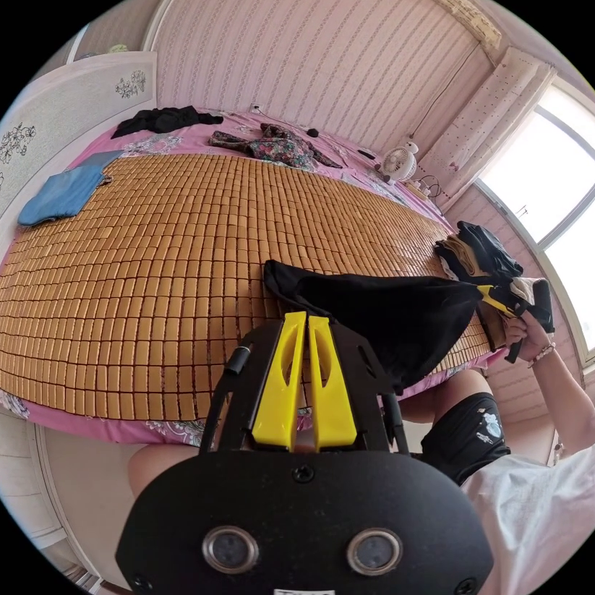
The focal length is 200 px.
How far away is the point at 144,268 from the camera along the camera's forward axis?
1.095ft

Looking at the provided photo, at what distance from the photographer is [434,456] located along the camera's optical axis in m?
0.298

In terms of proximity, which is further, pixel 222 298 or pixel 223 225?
pixel 223 225

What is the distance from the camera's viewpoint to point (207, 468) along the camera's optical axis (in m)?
0.042

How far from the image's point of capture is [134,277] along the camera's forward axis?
0.320 m

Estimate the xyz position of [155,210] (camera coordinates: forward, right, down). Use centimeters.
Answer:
(42.6, -36.7, -22.6)

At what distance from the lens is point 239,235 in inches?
18.03

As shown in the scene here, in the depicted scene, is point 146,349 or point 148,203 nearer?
point 146,349

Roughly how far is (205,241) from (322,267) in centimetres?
27.8

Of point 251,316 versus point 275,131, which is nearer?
point 251,316

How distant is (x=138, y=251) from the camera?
1.150 feet

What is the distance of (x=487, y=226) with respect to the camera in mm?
1268

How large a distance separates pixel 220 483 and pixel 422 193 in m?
1.777

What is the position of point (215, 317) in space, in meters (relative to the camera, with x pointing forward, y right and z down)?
(0.334, -0.143, 0.032)

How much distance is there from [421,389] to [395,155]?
4.590 feet

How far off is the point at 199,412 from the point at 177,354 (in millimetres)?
96

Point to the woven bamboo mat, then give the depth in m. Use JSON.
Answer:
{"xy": [142, 264], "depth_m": 0.337}

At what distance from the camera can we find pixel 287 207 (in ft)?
1.925

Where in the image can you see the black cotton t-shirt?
(388,314)
